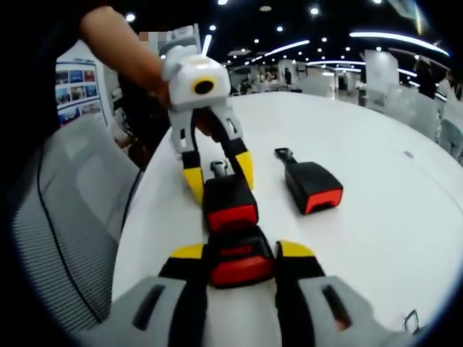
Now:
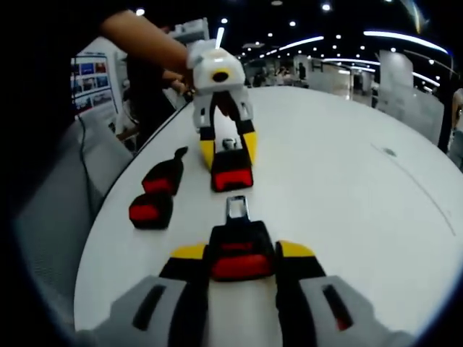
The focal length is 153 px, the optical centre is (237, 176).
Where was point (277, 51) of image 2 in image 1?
[262, 57]
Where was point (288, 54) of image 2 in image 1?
[273, 60]
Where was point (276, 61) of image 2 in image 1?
[261, 67]
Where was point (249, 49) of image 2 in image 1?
[235, 56]
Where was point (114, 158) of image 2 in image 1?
[120, 177]
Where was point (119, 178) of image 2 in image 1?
[134, 205]
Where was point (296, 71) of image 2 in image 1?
[282, 76]
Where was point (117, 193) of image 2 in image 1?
[140, 228]
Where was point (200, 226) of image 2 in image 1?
hidden
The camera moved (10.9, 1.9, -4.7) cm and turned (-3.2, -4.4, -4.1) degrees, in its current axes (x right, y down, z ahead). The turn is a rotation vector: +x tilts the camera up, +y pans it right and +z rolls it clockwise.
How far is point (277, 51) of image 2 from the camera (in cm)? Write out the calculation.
Match in image 1: (262, 57)
Lens distortion: too large to triangulate
Estimated depth: about 423.1 cm
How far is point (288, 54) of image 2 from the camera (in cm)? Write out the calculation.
Match in image 1: (273, 60)
Lens distortion: too large to triangulate
Estimated depth: about 415.6 cm
